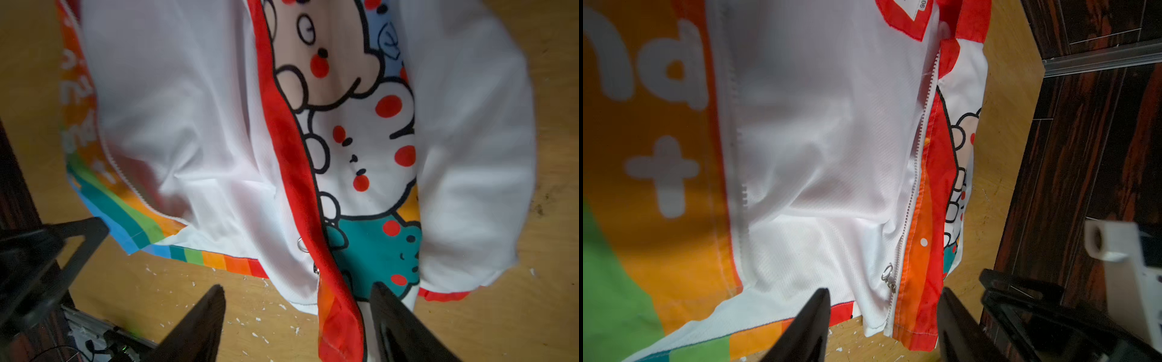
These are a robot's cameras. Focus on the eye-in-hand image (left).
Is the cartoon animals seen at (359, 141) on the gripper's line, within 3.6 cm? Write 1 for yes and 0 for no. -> 0
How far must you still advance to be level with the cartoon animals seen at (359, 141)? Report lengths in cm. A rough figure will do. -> 6
